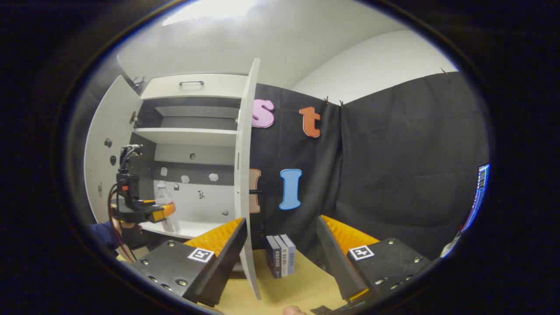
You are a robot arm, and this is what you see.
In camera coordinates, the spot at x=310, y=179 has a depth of 0.918 m.
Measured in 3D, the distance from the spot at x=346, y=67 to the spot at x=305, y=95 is 0.649 m.
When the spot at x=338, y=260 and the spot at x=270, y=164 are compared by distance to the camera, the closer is the spot at x=338, y=260.
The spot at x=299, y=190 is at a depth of 0.894 m.
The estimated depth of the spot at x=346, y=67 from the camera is 0.962 m.
